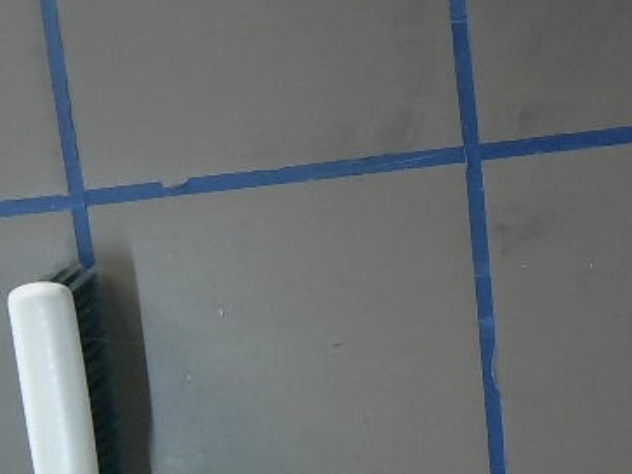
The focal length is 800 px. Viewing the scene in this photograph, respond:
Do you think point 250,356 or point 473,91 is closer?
point 473,91

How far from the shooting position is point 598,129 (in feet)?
1.540

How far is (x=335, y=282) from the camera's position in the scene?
0.497 m

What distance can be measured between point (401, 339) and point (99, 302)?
19.2 cm

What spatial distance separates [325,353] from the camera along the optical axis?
503 millimetres

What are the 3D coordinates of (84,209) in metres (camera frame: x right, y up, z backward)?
(-0.144, 0.017, -0.509)

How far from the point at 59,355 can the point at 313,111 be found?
0.205 m

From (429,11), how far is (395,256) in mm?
146

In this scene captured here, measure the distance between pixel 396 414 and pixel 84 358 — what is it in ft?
0.652

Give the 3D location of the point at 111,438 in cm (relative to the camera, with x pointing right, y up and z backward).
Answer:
(-13.1, -13.0, -51.8)

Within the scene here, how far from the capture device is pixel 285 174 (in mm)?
493

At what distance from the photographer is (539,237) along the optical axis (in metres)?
0.480

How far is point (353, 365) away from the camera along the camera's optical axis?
0.502 m

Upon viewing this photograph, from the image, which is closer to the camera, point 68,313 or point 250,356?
point 68,313

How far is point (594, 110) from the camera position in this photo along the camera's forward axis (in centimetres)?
46.8

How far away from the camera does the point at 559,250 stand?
48.0 centimetres

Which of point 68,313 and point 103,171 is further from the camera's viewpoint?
point 103,171

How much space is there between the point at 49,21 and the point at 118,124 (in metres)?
0.073

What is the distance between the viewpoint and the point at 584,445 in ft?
1.611

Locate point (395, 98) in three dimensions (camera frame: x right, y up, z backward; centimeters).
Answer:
(4.7, 8.3, -48.0)

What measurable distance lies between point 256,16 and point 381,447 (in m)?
0.277
